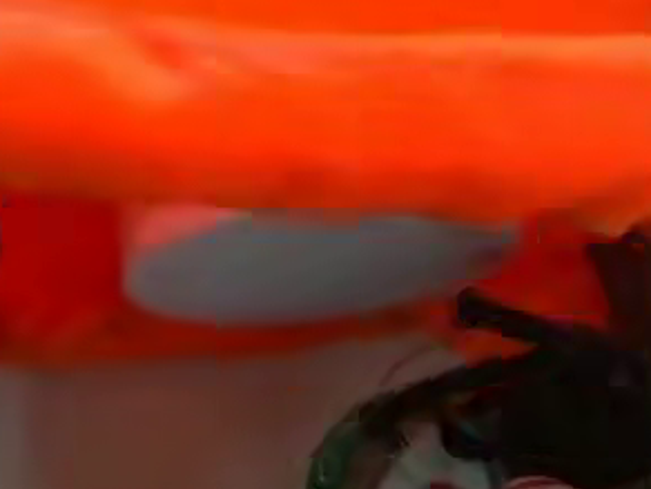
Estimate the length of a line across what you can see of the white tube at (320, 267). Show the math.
Real span ≈ 3.8 cm
Edges: (123, 267), (484, 267)
Span in the image = 484 − 123 = 361 px
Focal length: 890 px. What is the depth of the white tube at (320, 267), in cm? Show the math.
Distance = focal length × real span ÷ span in the image = 890 × 3.8 ÷ 361 = 9.4 cm
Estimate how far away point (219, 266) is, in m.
0.087
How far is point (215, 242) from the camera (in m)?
0.083
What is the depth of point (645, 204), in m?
0.074
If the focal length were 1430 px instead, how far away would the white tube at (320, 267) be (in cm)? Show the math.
Distance = focal length × real span ÷ span in the image = 1430 × 3.8 ÷ 361 = 15.1 cm
